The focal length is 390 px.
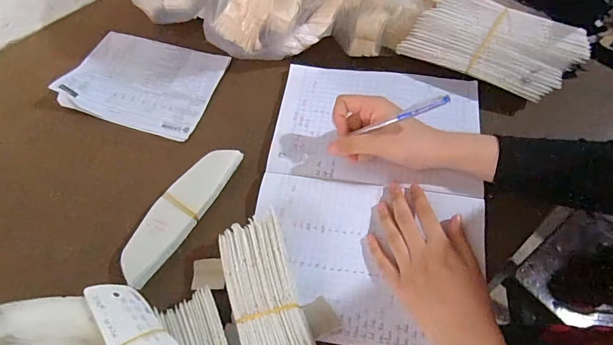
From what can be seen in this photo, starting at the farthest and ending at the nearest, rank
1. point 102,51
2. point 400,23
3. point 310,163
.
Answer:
point 102,51, point 400,23, point 310,163

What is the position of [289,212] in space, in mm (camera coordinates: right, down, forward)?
(-19, 44, 431)

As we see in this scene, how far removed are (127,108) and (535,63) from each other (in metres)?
0.523

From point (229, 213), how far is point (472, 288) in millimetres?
262

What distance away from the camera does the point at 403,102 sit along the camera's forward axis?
1.668 feet

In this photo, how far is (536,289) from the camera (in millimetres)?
648

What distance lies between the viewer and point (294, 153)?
1.526 feet

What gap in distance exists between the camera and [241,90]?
1.731 ft

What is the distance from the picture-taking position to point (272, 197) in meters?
0.442

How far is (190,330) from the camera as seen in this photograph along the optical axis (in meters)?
0.353

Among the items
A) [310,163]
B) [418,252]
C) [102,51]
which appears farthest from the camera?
[102,51]

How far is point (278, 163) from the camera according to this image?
460 millimetres

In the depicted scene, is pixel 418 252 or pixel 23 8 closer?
pixel 418 252

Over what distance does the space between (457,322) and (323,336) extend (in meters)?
0.125

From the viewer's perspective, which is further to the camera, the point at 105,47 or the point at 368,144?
the point at 105,47

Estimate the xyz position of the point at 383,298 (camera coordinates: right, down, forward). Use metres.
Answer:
(0.078, 0.128, 0.392)

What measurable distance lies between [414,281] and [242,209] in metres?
0.202

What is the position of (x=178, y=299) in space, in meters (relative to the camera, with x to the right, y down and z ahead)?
(-0.130, 0.129, 0.392)

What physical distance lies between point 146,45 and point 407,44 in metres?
0.374

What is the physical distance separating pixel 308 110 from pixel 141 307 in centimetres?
29.2

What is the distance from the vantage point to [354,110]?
0.418 m

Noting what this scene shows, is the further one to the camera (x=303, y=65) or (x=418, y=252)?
(x=303, y=65)

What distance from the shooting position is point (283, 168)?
45.7cm
